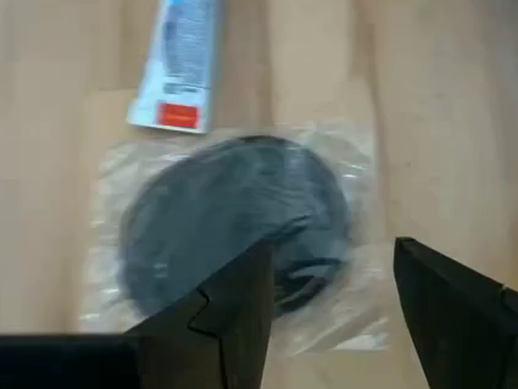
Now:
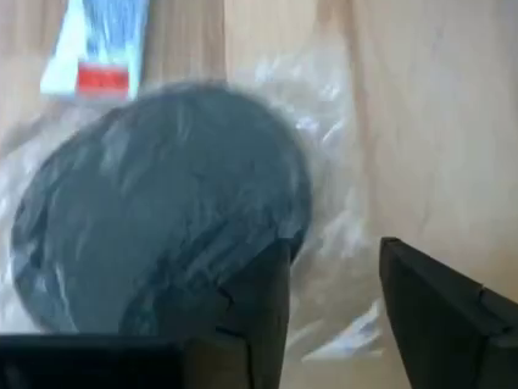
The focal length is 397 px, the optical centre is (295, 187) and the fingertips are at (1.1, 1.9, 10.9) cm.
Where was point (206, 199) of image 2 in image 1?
[266, 221]
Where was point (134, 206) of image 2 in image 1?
[213, 226]
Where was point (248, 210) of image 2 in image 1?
[297, 230]
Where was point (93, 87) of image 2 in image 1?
[170, 122]
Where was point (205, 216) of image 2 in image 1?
[267, 231]
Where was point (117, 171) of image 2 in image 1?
[200, 197]
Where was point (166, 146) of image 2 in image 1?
[235, 176]
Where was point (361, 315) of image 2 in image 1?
[379, 313]
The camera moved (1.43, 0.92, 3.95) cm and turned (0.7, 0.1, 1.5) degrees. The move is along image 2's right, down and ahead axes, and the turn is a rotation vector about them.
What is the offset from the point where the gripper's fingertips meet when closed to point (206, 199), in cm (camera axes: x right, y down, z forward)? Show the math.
Same point in image 1: (266, 221)
Lens distortion: small
With the camera's turn undone = (266, 221) rotated by (-0.7, -0.1, -1.5) degrees = (266, 227)
Parallax in x = 266 - 206 = 60 px
Pixels from centre = 266 - 295 = -29 px
Depth = (focal length · move right - pixels from centre · move ahead) / parallax = (397 · 1.43 - (-29) · 3.95) / 60 = (567.71 - (-114.55)) / 60 = 682.26 / 60 = 11.4 cm
Right of the camera = (x - centre x) · depth / focal length = (206 - 295) · 11.4 / 397 = -2.6 cm
Down from the camera = (y - centre y) · depth / focal length = (199 - 187) · 11.4 / 397 = 0.3 cm
From the fingertips = (right, down, depth) - fingertips = (-2.6, 0.3, 11.4) - (1.1, 1.9, 10.9) = (-3.7, -1.6, 0.5) cm
Is that point where the fingertips would close? maybe
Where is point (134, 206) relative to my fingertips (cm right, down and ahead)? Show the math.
Same point in image 1: (213, 226)
Lens distortion: small
With the camera's turn undone = (213, 226) rotated by (-0.7, -0.1, -1.5) degrees = (213, 233)
Parallax in x = 213 - 134 = 79 px
Pixels from centre = 213 - 295 = -82 px
Depth = (focal length · move right - pixels from centre · move ahead) / parallax = (397 · 1.43 - (-82) · 3.95) / 79 = (567.71 - (-323.9)) / 79 = 891.61 / 79 = 11.3 cm
Right of the camera = (x - centre x) · depth / focal length = (134 - 295) · 11.3 / 397 = -4.6 cm
Down from the camera = (y - centre y) · depth / focal length = (206 - 187) · 11.3 / 397 = 0.5 cm
From the fingertips = (right, down, depth) - fingertips = (-4.6, 0.5, 11.3) - (1.1, 1.9, 10.9) = (-5.7, -1.4, 0.4) cm
Is that point where the fingertips would close? no
